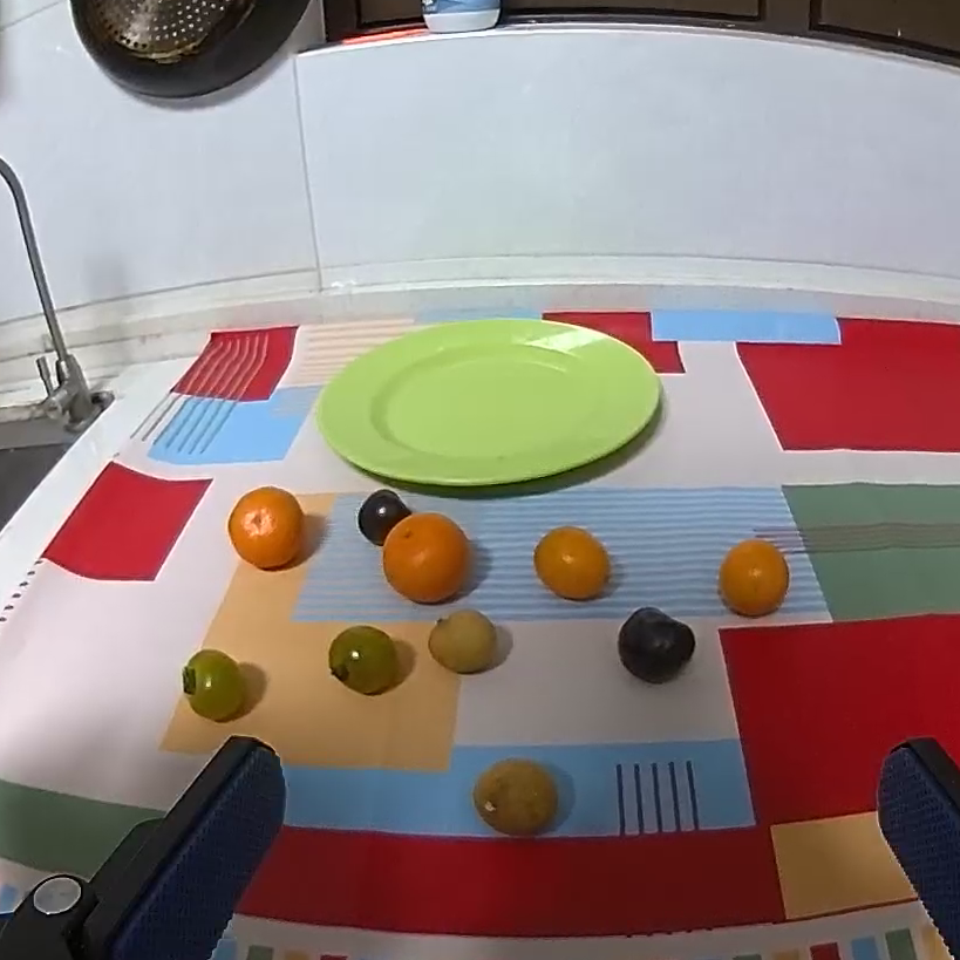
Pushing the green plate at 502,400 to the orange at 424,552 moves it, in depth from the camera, closer
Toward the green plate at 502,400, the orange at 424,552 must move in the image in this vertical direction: up.
